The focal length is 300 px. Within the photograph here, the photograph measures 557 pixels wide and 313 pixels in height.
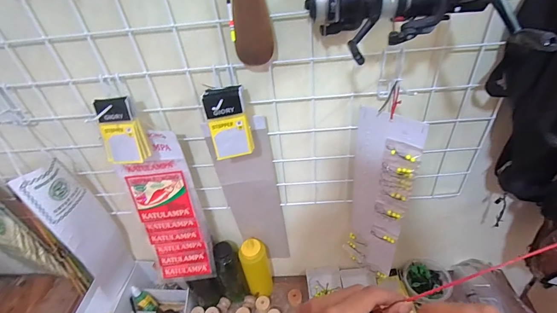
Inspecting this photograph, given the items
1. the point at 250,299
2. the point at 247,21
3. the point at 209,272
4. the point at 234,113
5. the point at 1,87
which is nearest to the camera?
the point at 247,21

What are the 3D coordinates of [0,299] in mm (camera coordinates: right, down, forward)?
(-655, 336, 711)

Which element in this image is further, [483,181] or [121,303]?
[121,303]

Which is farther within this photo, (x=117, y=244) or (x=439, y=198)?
(x=117, y=244)

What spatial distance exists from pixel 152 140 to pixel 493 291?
2.420 ft

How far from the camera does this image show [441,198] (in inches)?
23.00

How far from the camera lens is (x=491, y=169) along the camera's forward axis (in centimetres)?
54.0

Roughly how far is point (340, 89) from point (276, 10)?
14.5 centimetres

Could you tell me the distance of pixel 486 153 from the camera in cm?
51.6

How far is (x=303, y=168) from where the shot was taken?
0.549m

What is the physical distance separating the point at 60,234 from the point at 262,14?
1.593ft

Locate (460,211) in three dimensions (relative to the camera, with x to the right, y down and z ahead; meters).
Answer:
(0.371, 0.112, 0.617)

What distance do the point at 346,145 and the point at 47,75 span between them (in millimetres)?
476

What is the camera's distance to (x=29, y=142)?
539 mm

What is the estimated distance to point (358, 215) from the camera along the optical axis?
0.595m

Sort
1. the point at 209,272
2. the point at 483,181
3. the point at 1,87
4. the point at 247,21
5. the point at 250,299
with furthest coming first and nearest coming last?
the point at 250,299 → the point at 209,272 → the point at 483,181 → the point at 1,87 → the point at 247,21

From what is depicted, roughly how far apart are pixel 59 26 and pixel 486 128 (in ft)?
2.116

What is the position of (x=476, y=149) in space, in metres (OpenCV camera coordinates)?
(0.333, -0.012, 0.508)

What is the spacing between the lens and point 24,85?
45.7 centimetres

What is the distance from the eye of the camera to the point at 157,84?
0.453m

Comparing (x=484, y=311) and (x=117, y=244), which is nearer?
(x=484, y=311)

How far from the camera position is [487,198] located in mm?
588

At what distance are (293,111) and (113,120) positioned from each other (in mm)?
266
